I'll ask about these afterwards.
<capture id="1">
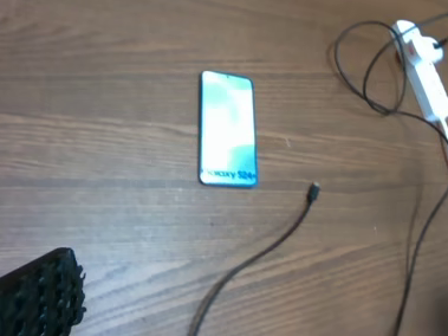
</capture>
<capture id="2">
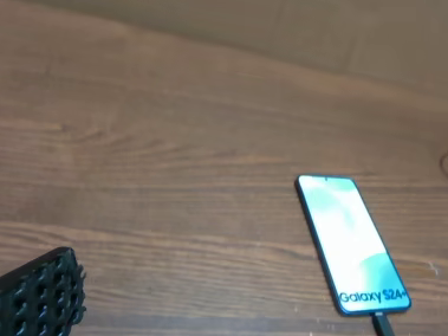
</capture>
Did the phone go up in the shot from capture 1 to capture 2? no
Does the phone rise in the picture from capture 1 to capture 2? no
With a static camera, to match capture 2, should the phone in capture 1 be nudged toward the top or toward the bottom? toward the bottom
